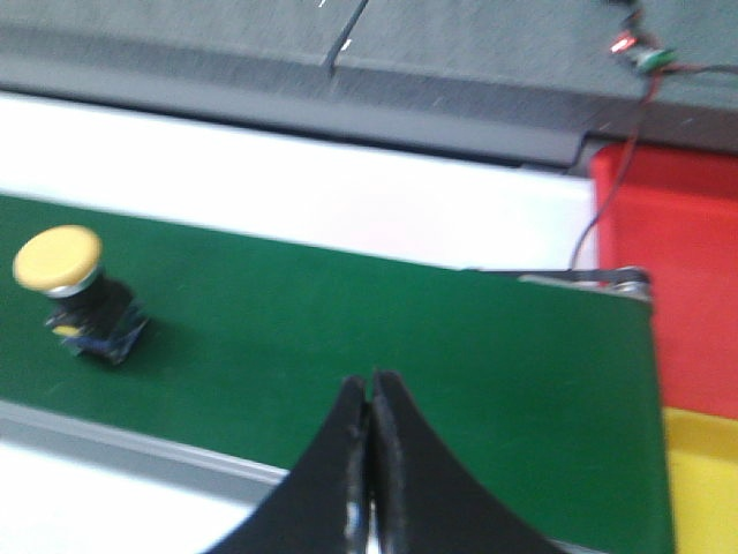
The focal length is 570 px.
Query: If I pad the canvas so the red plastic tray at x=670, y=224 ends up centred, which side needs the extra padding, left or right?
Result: right
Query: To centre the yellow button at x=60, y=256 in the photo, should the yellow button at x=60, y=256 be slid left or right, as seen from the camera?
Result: right
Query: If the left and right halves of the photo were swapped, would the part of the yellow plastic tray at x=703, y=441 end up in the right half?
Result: no
